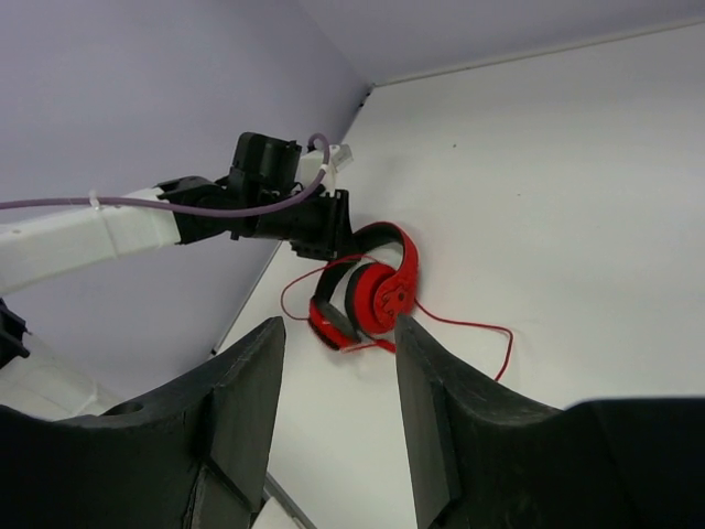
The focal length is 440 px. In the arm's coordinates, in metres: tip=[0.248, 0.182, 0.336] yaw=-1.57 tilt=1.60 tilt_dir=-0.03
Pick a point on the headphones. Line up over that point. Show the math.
Headphones: at (380, 292)
Where the gripper would land: (602, 506)
Gap right in the image ≈ -0.137 m
Gap up in the image ≈ 0.230 m
Image right, in the arm's axes = (cos(yaw), sin(yaw)) = (cos(-1.57), sin(-1.57)) = (0.001, -1.000)
Image up, in the arm's axes = (-sin(yaw), cos(yaw)) = (1.000, 0.001)
Move = gap right × image right + gap up × image up = -0.137 × (0.001, -1.000) + 0.230 × (1.000, 0.001) = (0.230, 0.137) m
Target = tip + move = (0.248, 0.182) + (0.230, 0.137) = (0.478, 0.319) m
Length of the move = √(0.230² + 0.137²) = 0.268 m
Lined up before the move (within 0.02 m)? 0.268 ≥ 0.02, so no
